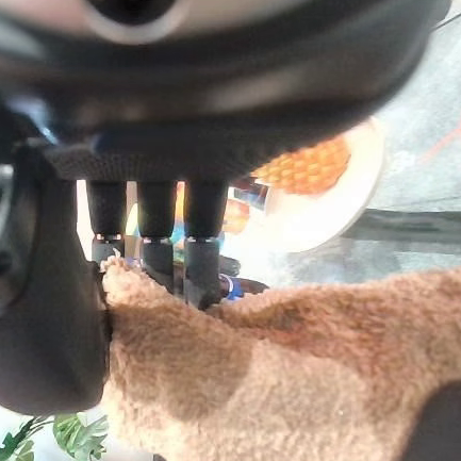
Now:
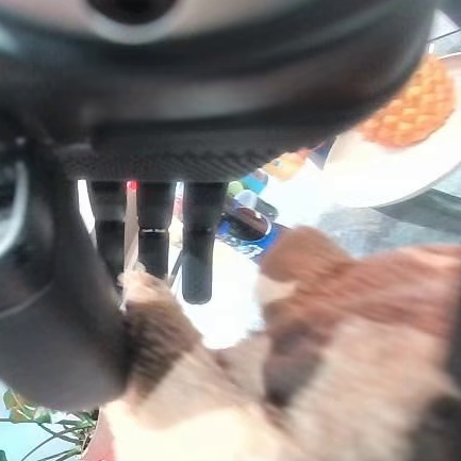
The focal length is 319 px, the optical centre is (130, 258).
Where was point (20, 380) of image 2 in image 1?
on the gripper
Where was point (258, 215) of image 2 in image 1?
[219, 276]
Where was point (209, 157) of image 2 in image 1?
on the gripper
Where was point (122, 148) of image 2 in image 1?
on the gripper
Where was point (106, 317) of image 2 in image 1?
moved
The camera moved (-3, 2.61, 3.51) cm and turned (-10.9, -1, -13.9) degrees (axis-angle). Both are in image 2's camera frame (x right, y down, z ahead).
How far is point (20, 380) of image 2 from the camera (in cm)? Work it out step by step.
In image 1: it moves with the camera, so can't triangulate
Depth by eye: about 7.3 cm
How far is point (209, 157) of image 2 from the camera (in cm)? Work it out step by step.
In image 1: it moves with the camera, so can't triangulate
Depth by eye: about 6.2 cm
